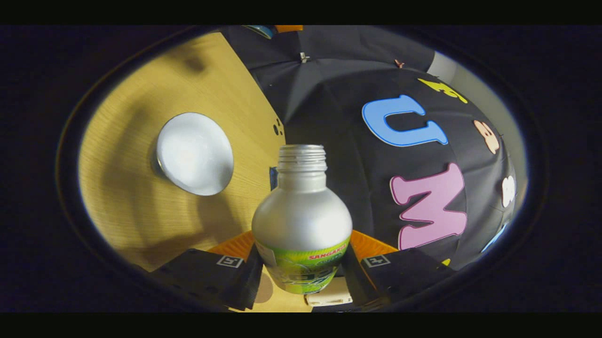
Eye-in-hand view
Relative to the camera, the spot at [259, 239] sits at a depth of 0.08 m.
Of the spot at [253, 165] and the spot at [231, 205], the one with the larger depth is the spot at [253, 165].
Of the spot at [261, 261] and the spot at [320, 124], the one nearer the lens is the spot at [261, 261].
